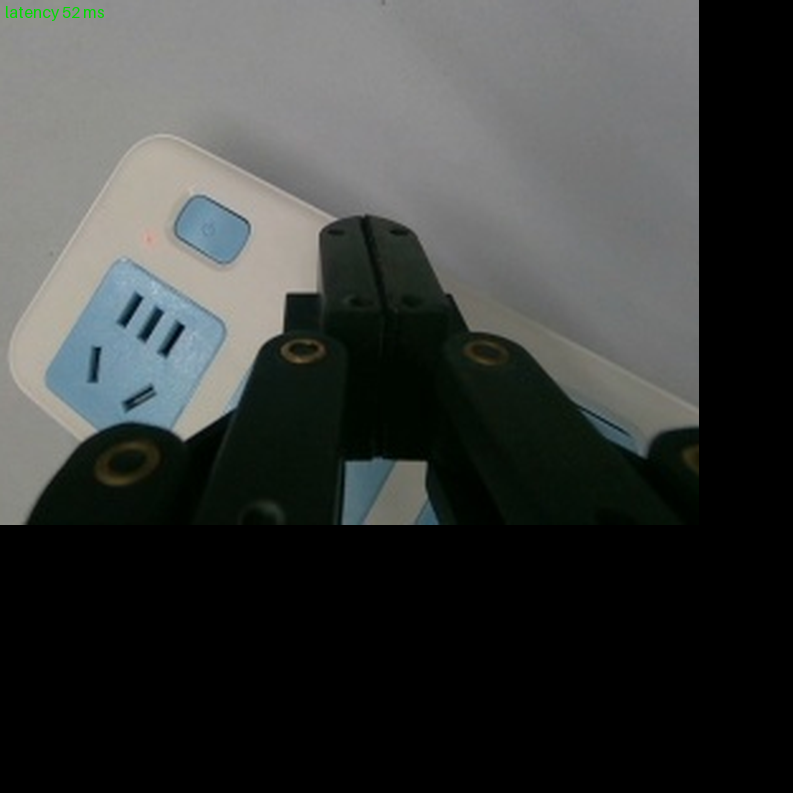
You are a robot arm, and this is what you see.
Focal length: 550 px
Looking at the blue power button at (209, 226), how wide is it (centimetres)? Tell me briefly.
It's about 1.2 centimetres across.

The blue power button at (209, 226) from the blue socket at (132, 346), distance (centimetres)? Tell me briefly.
Looks like 3.1 centimetres.

